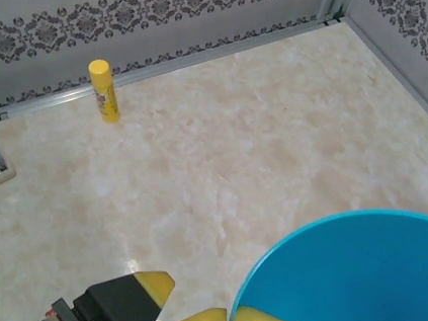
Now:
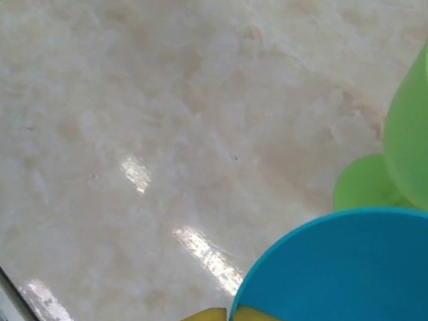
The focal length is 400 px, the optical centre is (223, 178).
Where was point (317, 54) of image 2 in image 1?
out of view
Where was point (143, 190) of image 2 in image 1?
out of view
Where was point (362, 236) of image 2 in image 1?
on the gripper
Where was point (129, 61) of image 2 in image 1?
hidden
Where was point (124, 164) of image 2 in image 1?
out of view
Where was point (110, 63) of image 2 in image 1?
hidden
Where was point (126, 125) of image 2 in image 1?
out of view
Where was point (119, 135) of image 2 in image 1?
out of view
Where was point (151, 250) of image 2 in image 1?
out of view
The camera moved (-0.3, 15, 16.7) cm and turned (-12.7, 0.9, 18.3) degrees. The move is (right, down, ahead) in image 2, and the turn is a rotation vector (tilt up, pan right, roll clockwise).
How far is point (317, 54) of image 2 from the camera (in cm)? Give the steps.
Same point in image 1: out of view, so can't triangulate
Depth by eye ≈ 32.4 cm
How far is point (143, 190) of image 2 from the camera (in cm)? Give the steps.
Same point in image 1: out of view, so can't triangulate
Depth by eye ≈ 29.3 cm
